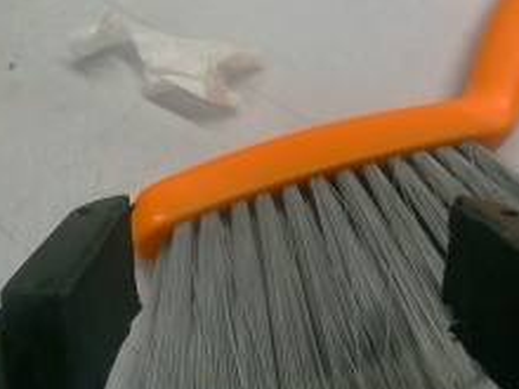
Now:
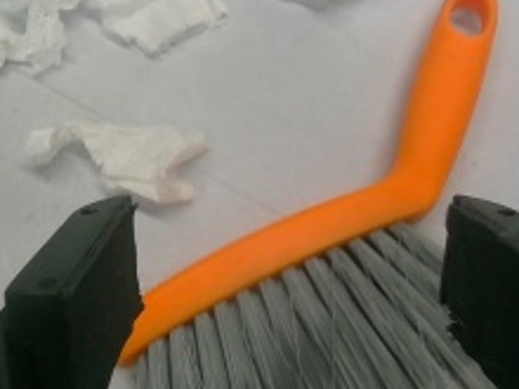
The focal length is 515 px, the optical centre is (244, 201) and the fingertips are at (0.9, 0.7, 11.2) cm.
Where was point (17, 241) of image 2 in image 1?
[42, 127]
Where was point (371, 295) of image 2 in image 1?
[439, 212]
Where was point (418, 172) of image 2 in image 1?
[493, 98]
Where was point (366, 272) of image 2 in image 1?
[435, 187]
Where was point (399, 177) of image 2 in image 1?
[471, 102]
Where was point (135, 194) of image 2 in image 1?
[179, 90]
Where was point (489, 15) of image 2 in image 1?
out of view
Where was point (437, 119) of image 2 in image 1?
[514, 52]
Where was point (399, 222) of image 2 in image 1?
[472, 141]
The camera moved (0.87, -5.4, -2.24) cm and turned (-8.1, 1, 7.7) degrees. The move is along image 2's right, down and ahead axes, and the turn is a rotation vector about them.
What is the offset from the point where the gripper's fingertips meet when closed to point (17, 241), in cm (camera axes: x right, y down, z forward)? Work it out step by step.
In image 1: (42, 127)
Lens distortion: small
With the camera's turn undone = (42, 127) rotated by (8.1, -1, -7.7) degrees = (12, 80)
Disparity in y = 80 - 241 = -161 px
Pixels from centre = 80 - 201 = -121 px
Depth = (focal length * move down - pixels from centre * move ahead) / disparity = (515 * (-5.4) - (-121) * (-2.24)) / (-161) = (-2781 - 271.04) / (-161) = -3052.04 / (-161) = 19.0 cm
Right of the camera = (x - centre x) * depth / focal length = (17 - 244) * 19.0 / 515 = -8.4 cm
Down from the camera = (y - centre y) * depth / focal length = (241 - 201) * 19.0 / 515 = 1.5 cm
Offset = (right, down, depth) - fingertips = (-8.4, 1.5, 19.0) - (0.9, 0.7, 11.2) = (-9.3, 0.8, 7.8) cm
Would closing now pinch that exact spot? no
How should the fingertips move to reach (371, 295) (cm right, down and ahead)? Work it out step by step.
In image 1: (439, 212)
Lens distortion: small
With the camera's turn undone = (439, 212) rotated by (8.1, -1, -7.7) degrees = (426, 113)
Disparity in y = 113 - 295 = -182 px
Pixels from centre = 113 - 201 = -88 px
Depth = (focal length * move down - pixels from centre * move ahead) / disparity = (515 * (-5.4) - (-88) * (-2.24)) / (-182) = (-2781 - 197.12) / (-182) = -2978.12 / (-182) = 16.4 cm
Right of the camera = (x - centre x) * depth / focal length = (371 - 244) * 16.4 / 515 = 4.0 cm
Down from the camera = (y - centre y) * depth / focal length = (295 - 201) * 16.4 / 515 = 3.0 cm
Offset = (right, down, depth) - fingertips = (4.0, 3.0, 16.4) - (0.9, 0.7, 11.2) = (3.1, 2.3, 5.2) cm
Would closing now pinch that exact spot? no
